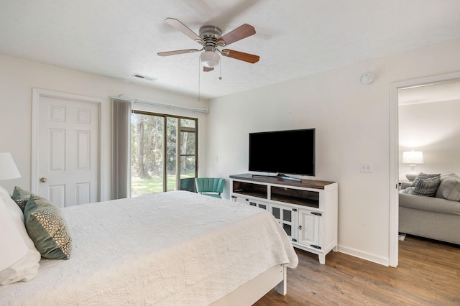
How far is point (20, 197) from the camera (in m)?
1.662
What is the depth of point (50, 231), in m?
1.161
